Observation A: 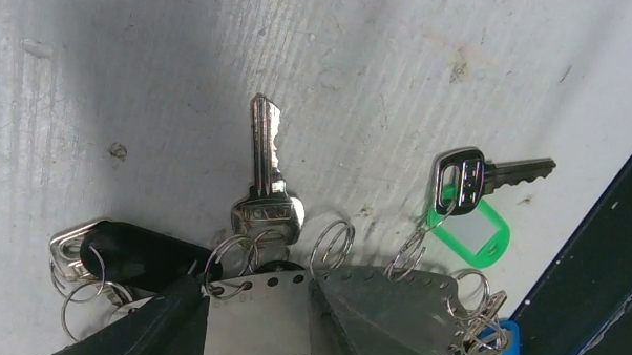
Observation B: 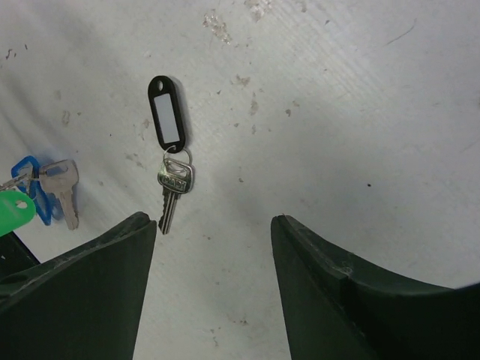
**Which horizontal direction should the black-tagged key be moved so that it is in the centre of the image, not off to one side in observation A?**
right

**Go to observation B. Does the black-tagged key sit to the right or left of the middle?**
left

